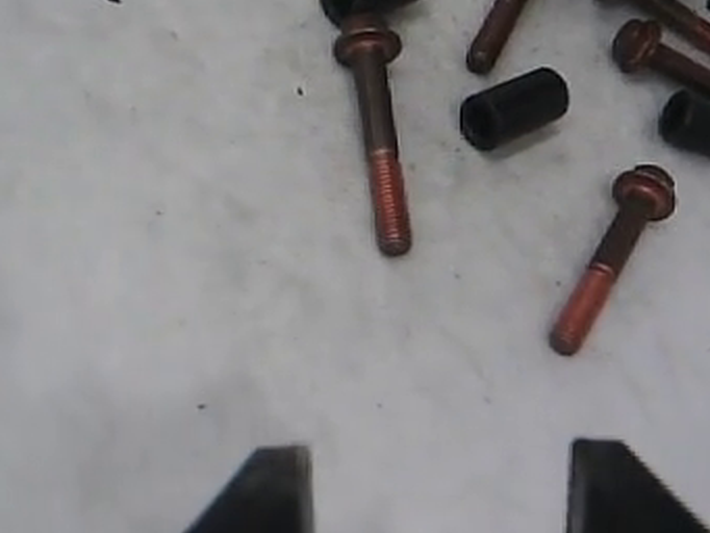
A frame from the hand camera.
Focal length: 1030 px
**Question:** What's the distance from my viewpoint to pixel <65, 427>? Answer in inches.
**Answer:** It's 8.8 in away.

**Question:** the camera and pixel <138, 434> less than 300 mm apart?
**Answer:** Yes.

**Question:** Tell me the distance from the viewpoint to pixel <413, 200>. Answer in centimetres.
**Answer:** It's roughly 28.8 cm from the lens.

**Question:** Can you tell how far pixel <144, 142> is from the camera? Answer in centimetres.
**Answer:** Around 26.4 cm.

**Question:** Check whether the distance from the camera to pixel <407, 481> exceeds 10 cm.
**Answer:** Yes.

